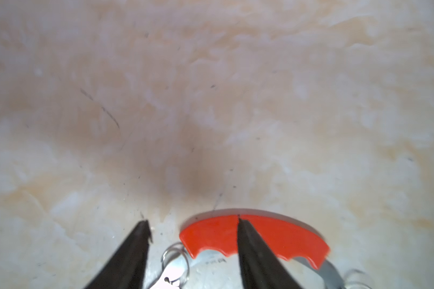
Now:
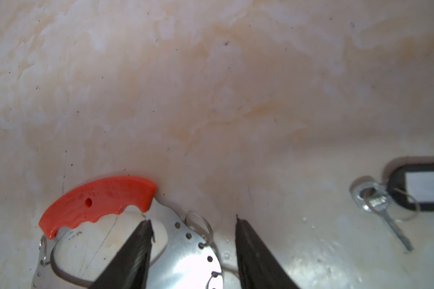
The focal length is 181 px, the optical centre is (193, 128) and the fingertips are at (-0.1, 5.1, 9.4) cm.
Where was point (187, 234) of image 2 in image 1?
out of view
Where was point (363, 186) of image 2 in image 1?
out of view
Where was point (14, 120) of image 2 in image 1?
[168, 103]
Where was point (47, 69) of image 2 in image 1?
[232, 76]
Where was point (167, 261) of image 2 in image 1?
out of view
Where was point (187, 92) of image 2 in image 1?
[371, 179]
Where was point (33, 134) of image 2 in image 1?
[191, 131]
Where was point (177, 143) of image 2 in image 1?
[352, 217]
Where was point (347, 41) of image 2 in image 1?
out of view
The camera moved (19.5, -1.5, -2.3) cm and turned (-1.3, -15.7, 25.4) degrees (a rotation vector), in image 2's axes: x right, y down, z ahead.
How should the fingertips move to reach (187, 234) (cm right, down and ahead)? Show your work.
In image 1: out of view, so can't triangulate
Estimated depth ≈ 12.4 cm
Right of the camera ≈ -0.4 cm
Down from the camera ≈ 6.8 cm
From the fingertips = (right, down, depth) - fingertips = (-0.4, 6.8, 12.4) - (-0.1, 5.1, 9.4) = (-0.3, 1.7, 3.0) cm
Between the fingers? no
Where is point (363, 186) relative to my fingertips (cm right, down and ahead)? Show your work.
In image 1: out of view, so can't triangulate
Estimated depth ≈ 9.7 cm
Right of the camera ≈ 9.1 cm
Down from the camera ≈ 2.9 cm
From the fingertips = (right, down, depth) - fingertips = (9.1, 2.9, 9.7) - (-0.1, 5.1, 9.4) = (9.2, -2.2, 0.3) cm
Between the fingers? no
